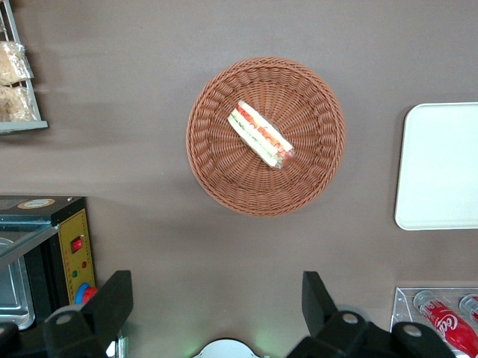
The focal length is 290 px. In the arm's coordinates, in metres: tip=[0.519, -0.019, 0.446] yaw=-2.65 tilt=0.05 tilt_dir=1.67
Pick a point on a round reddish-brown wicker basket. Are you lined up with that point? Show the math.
Round reddish-brown wicker basket: pixel (216, 164)
Going straight down, the gripper lands at: (237, 163)
Offset right in the picture ≈ -0.044 m
Offset up in the picture ≈ -0.002 m
Picture right, in the arm's axes = (cos(yaw), sin(yaw)) = (cos(-2.65), sin(-2.65)) = (-0.882, -0.472)
Picture up, in the arm's axes = (-sin(yaw), cos(yaw)) = (0.472, -0.882)
Move = offset right × picture right + offset up × picture up = -0.044 × (-0.882, -0.472) + (-0.002) × (0.472, -0.882) = (0.038, 0.023) m
Target = tip + move = (0.519, -0.019) + (0.038, 0.023) = (0.557, 0.004) m
Distance to move = √(0.038² + 0.023²) = 0.044 m
Lined up (within 0.02 m)? 0.044 ≥ 0.02, so no
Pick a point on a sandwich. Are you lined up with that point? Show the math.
Sandwich: pixel (260, 136)
Going straight down, the gripper lands at: (237, 163)
Offset right in the picture ≈ 0.041 m
Offset up in the picture ≈ 0.059 m
Picture right, in the arm's axes = (cos(yaw), sin(yaw)) = (cos(-2.65), sin(-2.65)) = (-0.882, -0.472)
Picture up, in the arm's axes = (-sin(yaw), cos(yaw)) = (0.472, -0.882)
Move = offset right × picture right + offset up × picture up = 0.041 × (-0.882, -0.472) + 0.059 × (0.472, -0.882) = (-0.008, -0.071) m
Target = tip + move = (0.519, -0.019) + (-0.008, -0.071) = (0.511, -0.090) m
Distance to move = √((-0.008)² + (-0.071)²) = 0.071 m
Lined up (within 0.02 m)? 0.071 ≥ 0.02, so no
